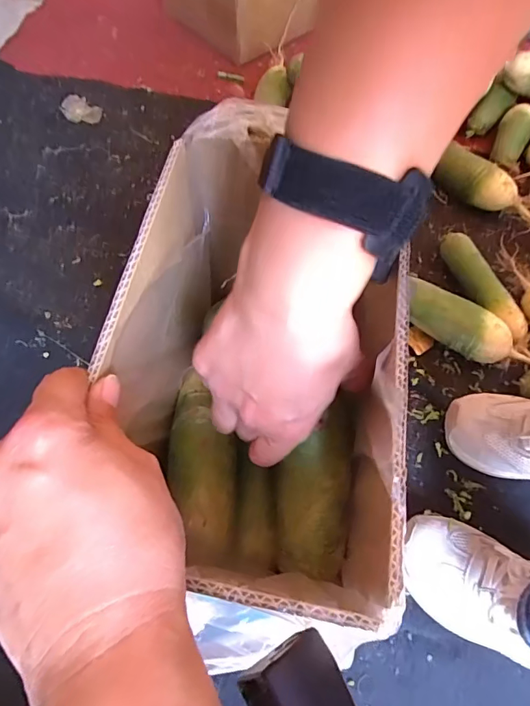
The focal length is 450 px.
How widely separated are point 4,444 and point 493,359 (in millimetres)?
584

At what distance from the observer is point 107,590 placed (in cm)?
13.4

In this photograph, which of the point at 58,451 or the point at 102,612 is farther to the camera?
the point at 58,451

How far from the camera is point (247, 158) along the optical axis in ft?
0.974

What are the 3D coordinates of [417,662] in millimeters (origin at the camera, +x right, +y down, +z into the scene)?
(161, 326, 470)

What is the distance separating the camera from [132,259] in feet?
0.908

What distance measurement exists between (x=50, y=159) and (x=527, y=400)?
33.04 inches

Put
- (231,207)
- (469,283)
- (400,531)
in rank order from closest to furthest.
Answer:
1. (400,531)
2. (231,207)
3. (469,283)

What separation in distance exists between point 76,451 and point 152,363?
0.577 feet

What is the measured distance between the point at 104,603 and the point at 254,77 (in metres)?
0.977

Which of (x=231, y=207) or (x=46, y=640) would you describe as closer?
(x=46, y=640)

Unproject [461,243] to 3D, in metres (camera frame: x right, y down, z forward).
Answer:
(0.286, -0.160, 0.652)

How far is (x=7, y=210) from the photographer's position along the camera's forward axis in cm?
72.8

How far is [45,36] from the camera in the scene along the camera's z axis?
94.2cm

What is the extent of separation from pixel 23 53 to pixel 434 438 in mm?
1080

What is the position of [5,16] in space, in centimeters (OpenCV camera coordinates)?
(-59.9, -77.7, 103.1)

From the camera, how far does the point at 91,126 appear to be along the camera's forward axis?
0.827m

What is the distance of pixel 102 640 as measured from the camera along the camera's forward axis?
0.415ft

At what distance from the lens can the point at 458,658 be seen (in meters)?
0.472

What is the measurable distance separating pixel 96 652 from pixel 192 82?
985 millimetres

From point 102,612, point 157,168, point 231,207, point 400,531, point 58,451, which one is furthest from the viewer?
point 157,168

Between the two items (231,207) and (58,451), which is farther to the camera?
(231,207)

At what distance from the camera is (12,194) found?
2.426ft
